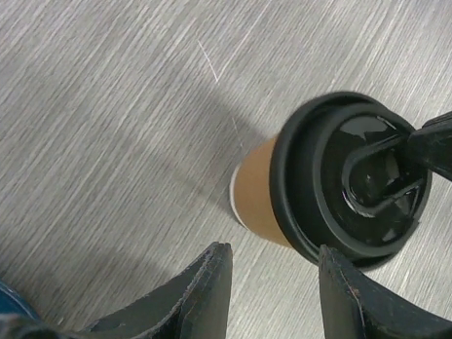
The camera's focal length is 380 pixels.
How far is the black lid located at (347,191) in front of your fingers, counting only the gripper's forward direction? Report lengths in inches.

1.2in

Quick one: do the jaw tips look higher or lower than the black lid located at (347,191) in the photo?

lower

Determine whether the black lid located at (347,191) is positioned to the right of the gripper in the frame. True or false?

true

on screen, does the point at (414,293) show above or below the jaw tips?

below

